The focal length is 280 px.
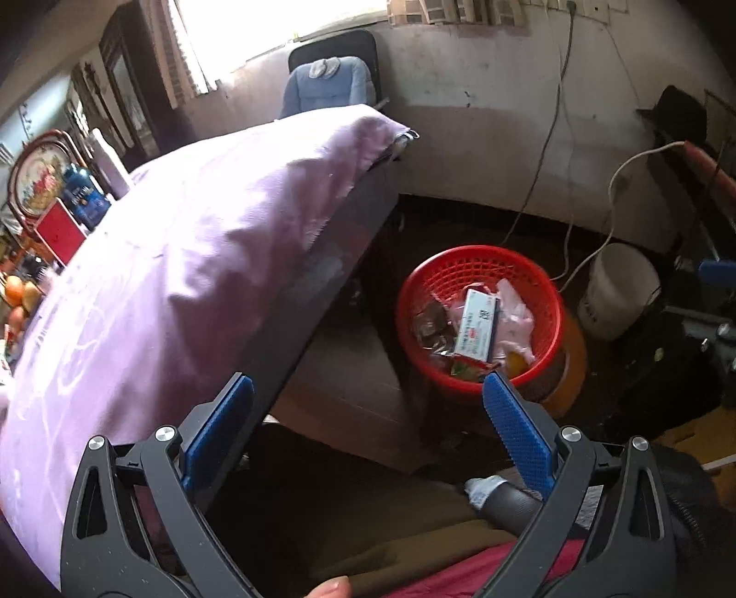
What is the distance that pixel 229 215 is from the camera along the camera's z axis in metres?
0.18

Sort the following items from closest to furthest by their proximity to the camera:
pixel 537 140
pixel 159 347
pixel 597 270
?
pixel 159 347
pixel 597 270
pixel 537 140

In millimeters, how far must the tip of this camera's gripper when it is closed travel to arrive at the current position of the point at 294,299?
104

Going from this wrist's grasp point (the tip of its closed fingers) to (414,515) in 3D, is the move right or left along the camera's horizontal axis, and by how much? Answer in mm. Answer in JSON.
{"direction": "right", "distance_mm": 44}

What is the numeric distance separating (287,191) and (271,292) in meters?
0.07

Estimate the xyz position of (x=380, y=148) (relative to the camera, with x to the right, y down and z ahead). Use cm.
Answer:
(1.1, -14.2, 24.9)

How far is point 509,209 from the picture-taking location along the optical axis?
3.400 feet

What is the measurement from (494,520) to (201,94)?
5.355ft

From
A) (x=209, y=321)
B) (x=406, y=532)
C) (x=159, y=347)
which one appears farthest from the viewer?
(x=406, y=532)

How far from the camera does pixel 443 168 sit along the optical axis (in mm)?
1041

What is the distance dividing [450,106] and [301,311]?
0.96m

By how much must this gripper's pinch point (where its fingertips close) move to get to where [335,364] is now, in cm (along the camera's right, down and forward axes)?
(-11.6, 20.6, 81.9)

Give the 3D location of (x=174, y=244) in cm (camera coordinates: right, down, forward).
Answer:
(-14.7, -3.8, 17.5)

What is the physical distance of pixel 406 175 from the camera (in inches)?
45.14

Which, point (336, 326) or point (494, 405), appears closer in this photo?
point (494, 405)

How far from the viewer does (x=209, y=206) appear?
19.8 cm

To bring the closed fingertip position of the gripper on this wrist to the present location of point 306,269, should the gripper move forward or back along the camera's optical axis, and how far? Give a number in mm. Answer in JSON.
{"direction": "forward", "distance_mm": 84}

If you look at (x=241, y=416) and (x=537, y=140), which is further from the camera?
(x=537, y=140)

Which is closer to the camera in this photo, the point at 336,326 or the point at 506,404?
the point at 506,404

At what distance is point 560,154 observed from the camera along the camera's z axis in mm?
739

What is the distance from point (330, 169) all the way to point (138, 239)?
234 millimetres

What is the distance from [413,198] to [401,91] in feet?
1.66

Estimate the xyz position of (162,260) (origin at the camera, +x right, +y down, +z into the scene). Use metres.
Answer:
(-0.151, -0.025, 0.166)

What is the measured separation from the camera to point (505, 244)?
1087 millimetres

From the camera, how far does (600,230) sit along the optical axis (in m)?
0.85

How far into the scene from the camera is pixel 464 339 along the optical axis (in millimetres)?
305

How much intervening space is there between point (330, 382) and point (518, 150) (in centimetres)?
105.3
